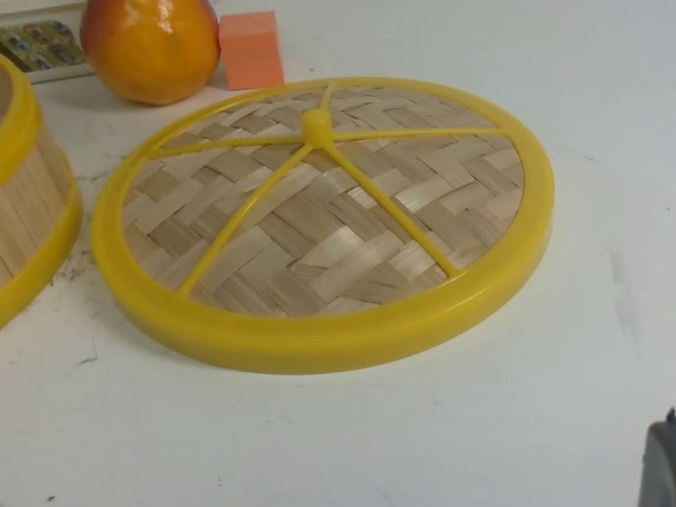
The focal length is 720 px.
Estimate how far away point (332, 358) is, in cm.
28.6
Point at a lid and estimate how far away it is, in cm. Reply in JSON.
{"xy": [319, 224], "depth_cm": 31.3}
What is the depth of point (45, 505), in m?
0.256
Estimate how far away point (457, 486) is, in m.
0.250
